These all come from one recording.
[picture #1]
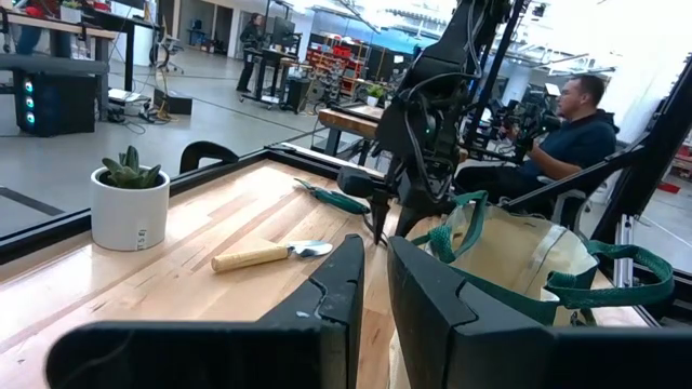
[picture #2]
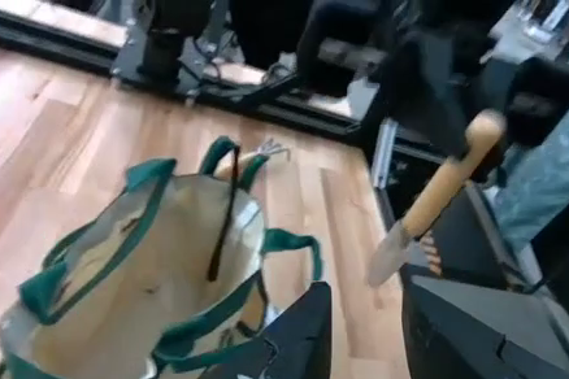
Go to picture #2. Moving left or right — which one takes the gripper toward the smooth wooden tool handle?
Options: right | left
right
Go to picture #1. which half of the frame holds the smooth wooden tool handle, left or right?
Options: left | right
left
